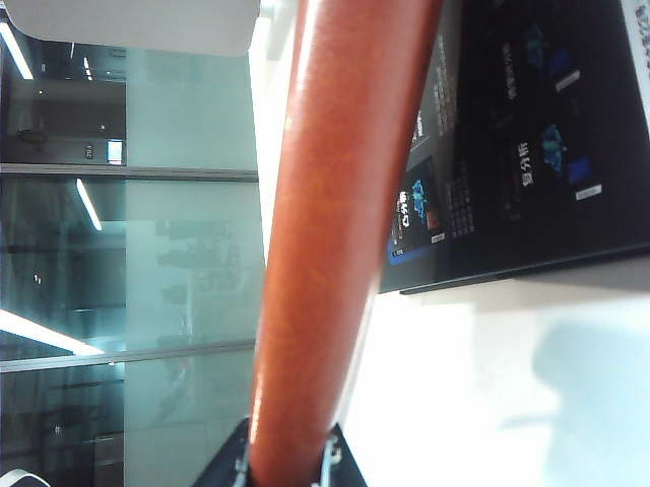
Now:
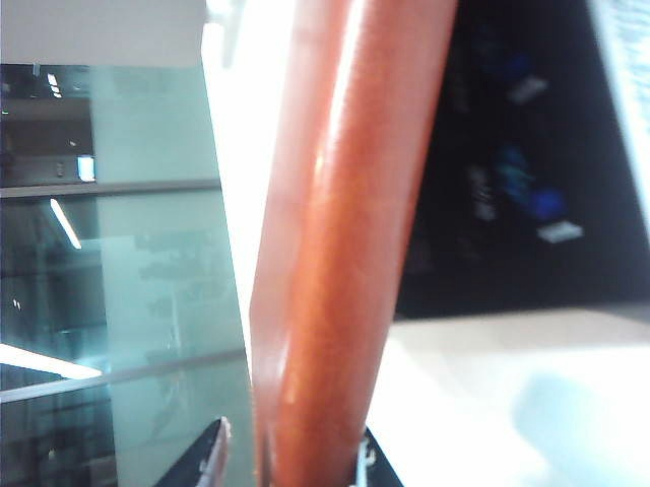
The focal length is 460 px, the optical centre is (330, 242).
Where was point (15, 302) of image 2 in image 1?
[36, 278]
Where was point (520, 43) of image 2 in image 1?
[564, 41]
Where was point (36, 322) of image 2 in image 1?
[53, 298]
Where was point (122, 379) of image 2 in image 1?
[131, 361]
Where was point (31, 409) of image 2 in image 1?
[43, 381]
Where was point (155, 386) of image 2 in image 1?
[164, 370]
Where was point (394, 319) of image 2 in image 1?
[431, 279]
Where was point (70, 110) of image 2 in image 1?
[103, 94]
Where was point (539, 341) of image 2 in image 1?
[559, 295]
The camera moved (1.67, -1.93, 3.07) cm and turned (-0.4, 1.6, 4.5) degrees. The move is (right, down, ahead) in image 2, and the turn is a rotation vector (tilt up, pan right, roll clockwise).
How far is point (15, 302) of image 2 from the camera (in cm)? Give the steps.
In image 1: (36, 278)
Lens distortion: small
Without the rotation = (36, 278) rotated by (0.4, -1.6, -4.5) degrees = (22, 299)
Disparity in x = 22 - 15 = 7 px, too small to triangulate
Estimated depth ≈ 268.4 cm
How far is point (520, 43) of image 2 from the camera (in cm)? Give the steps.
In image 1: (564, 41)
Lens distortion: small
Without the rotation = (564, 41) rotated by (0.4, -1.6, -4.5) degrees = (532, 23)
Disparity in y = 23 - 43 = -20 px
Pixels from centre = 23 - 242 = -219 px
Depth = (focal length × move down - pixels from centre × move ahead) / disparity = (460 × (-1.93) - (-219) × 3.07) / (-20) = (-887.8 - (-672.33)) / (-20) = -215.47 / (-20) = 10.8 cm
